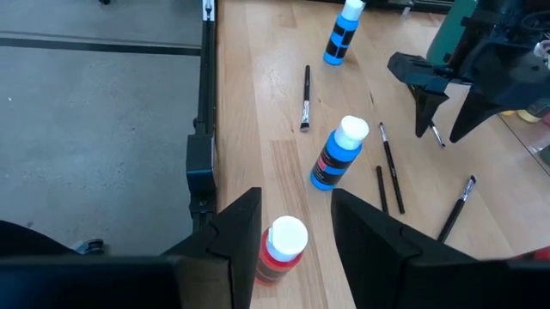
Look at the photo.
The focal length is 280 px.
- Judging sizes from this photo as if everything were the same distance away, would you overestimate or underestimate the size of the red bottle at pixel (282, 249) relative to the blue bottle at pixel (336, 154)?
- overestimate
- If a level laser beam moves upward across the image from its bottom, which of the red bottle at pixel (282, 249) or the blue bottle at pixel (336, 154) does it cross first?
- the red bottle
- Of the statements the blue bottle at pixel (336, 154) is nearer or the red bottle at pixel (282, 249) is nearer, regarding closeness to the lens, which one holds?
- the red bottle is nearer
